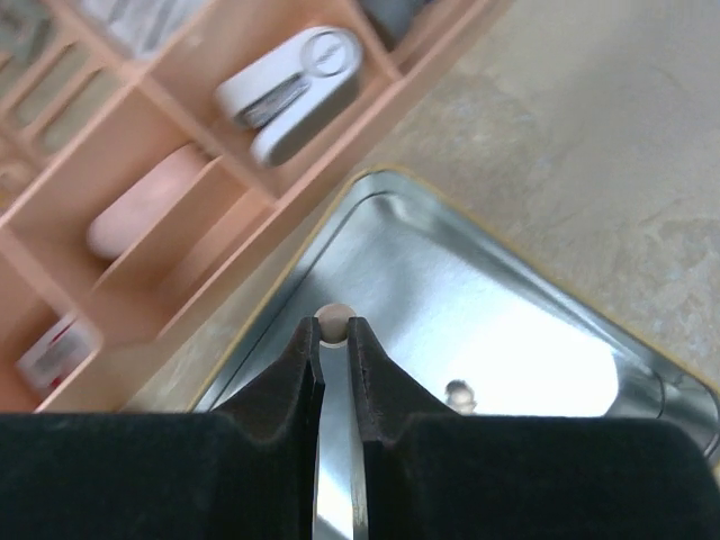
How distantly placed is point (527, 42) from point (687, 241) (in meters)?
0.131

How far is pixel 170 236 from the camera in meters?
0.221

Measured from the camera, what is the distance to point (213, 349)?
0.848ft

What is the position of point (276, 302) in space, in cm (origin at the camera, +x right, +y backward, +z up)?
(-4.4, -25.4, -1.7)

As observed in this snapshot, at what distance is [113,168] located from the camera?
20.4 cm

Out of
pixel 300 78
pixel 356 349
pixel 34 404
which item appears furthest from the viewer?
pixel 34 404

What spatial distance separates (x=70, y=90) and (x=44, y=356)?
0.149 m

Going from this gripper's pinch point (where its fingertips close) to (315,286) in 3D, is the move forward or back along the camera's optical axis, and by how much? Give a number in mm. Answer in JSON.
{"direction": "forward", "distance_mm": 108}

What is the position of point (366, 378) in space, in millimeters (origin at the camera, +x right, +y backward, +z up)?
(1, -94, -21)

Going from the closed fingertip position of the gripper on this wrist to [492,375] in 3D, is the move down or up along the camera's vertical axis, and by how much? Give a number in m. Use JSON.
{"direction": "down", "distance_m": 0.035}

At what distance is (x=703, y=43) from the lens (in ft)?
0.846

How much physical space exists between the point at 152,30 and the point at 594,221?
255 millimetres

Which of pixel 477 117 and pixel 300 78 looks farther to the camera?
pixel 477 117

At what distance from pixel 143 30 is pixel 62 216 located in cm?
12.5

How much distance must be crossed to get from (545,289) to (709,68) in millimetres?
144

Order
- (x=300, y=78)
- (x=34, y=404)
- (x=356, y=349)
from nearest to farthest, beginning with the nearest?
(x=356, y=349), (x=300, y=78), (x=34, y=404)

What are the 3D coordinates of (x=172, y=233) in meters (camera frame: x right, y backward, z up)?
(-0.086, -0.220, 0.017)

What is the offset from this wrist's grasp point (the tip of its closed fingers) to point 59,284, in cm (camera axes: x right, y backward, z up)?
(-10.5, -2.9, 1.2)

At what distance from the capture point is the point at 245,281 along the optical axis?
260mm

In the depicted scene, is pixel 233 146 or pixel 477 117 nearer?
pixel 233 146

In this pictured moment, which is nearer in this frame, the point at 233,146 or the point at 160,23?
the point at 233,146

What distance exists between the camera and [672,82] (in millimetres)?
257

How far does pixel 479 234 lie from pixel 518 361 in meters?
0.070

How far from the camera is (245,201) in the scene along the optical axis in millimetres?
251

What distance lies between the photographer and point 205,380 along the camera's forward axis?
25.8 centimetres

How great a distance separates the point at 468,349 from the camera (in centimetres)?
25.0

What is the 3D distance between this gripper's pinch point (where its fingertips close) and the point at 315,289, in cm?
10.9
